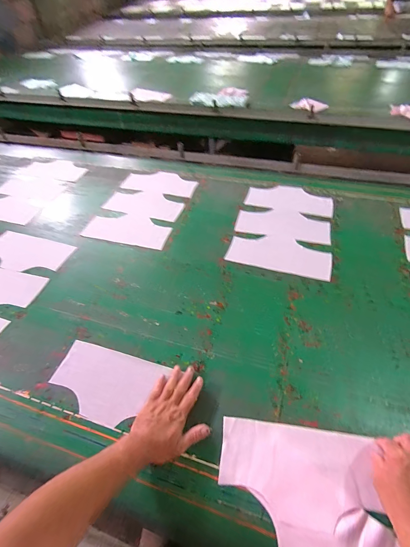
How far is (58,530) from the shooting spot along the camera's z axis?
0.34m

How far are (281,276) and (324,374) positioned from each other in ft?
0.98

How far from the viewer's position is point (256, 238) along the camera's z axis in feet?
3.12

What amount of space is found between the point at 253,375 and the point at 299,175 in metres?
0.97

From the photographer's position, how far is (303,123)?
1.70 meters

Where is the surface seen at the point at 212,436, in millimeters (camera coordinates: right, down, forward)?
(15, 327, 566)

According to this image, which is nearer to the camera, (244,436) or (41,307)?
(244,436)

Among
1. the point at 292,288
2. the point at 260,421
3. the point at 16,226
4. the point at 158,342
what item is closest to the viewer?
the point at 260,421

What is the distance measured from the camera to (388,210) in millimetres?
1036

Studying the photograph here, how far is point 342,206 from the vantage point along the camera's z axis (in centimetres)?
106.9

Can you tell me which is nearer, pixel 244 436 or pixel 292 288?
pixel 244 436

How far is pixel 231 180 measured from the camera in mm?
1253

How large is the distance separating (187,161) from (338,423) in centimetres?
126.0

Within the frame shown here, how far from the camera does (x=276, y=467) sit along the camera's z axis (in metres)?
0.53

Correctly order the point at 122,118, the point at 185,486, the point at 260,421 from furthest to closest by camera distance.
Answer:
1. the point at 122,118
2. the point at 260,421
3. the point at 185,486

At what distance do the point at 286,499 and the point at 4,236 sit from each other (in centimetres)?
116.9

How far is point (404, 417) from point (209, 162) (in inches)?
47.70

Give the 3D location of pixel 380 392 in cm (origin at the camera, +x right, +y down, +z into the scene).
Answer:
(38.0, 25.6, 60.8)

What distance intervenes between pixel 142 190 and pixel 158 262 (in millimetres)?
479

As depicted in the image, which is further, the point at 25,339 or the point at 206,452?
the point at 25,339

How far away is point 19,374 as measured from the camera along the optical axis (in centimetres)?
68.9

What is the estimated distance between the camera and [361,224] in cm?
100.2

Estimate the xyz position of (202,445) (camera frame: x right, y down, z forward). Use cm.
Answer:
(-0.4, 34.1, 55.8)
